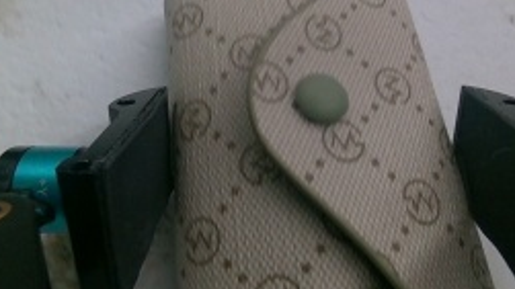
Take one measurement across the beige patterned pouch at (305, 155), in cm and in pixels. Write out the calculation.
Actual span ~ 5.5 cm
Endpoints: (175, 161), (450, 150)
Apparent span = sqrt((450 - 175)**2 + (161 - 150)**2) = 275 px
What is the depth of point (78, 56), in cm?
11.8
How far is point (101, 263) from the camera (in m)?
0.068
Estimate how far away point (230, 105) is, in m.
0.088
